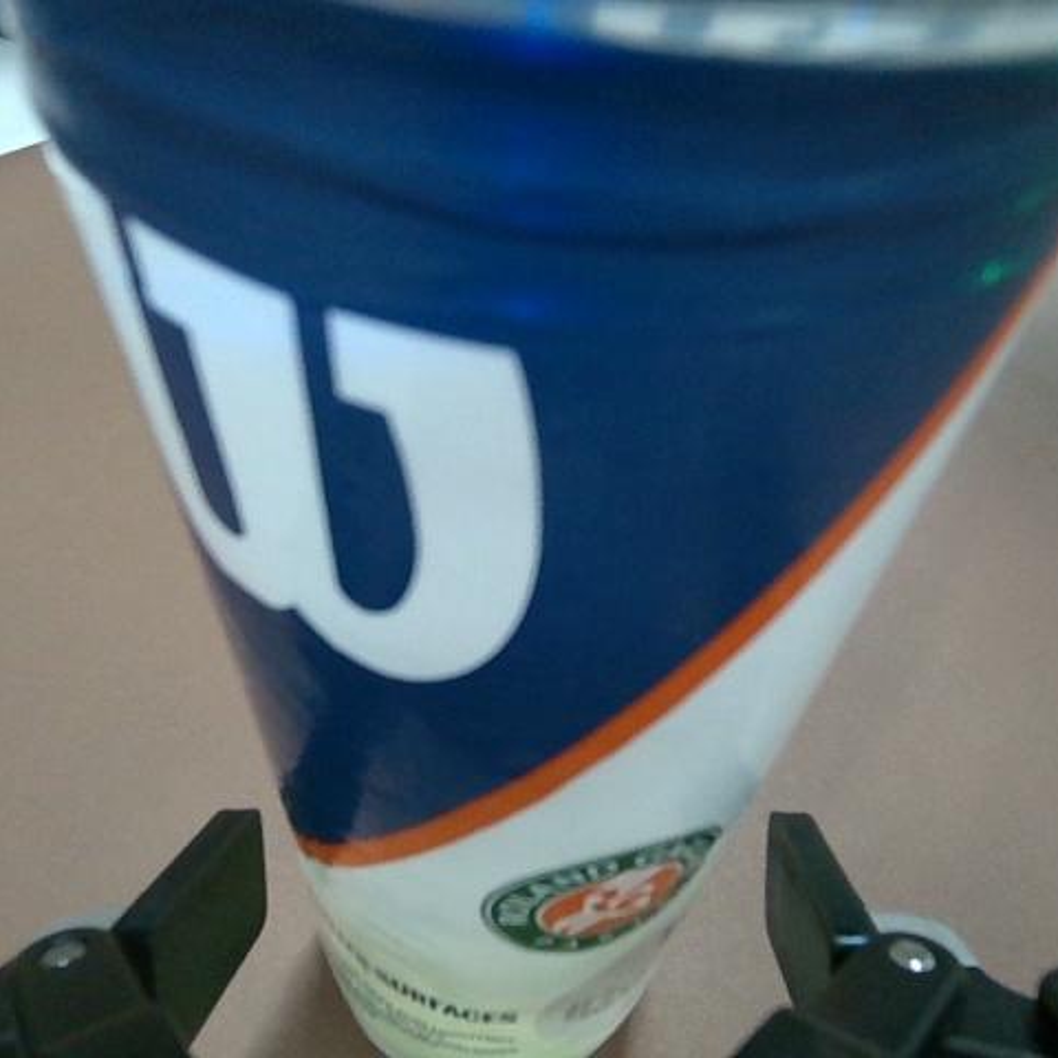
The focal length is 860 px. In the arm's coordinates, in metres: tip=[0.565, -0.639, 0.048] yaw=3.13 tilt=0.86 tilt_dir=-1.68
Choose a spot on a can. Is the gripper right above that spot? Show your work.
Can: at (519, 508)
Going straight down, the gripper lands at: (515, 861)
Error right in the image ≈ -0.005 m
Error up in the image ≈ -0.012 m (measured in the arm's xy plane; from this camera angle, the point appears above the landing spot)
Image right, in the arm's axes = (cos(yaw), sin(yaw)) = (cos(3.13), sin(3.13)) = (-1.000, 0.012)
Image up, in the arm's axes = (-sin(yaw), cos(yaw)) = (-0.012, -1.000)
Move = error right · image right + error up · image up = -0.005 · (-1.000, 0.012) + (-0.012) · (-0.012, -1.000) = (0.005, 0.012) m
Target = tip + move = (0.565, -0.639) + (0.005, 0.012) = (0.570, -0.627) m
Distance to move = √(0.005² + 0.012²) = 0.013 m
Lined up (within 0.02 m)? 0.013 < 0.02, so yes
